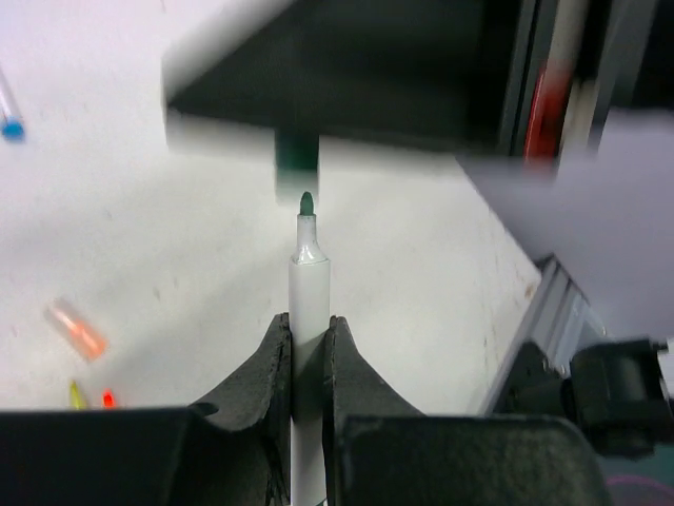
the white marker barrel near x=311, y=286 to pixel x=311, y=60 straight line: 58 millimetres
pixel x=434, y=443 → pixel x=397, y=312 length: 377 millimetres
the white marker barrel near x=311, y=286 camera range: 116 millimetres
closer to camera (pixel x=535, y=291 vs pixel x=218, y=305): pixel x=218, y=305
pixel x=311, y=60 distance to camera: 96 millimetres
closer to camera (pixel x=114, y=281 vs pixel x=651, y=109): pixel x=651, y=109
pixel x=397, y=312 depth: 405 millimetres
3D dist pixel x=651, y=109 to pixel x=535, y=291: 497 millimetres
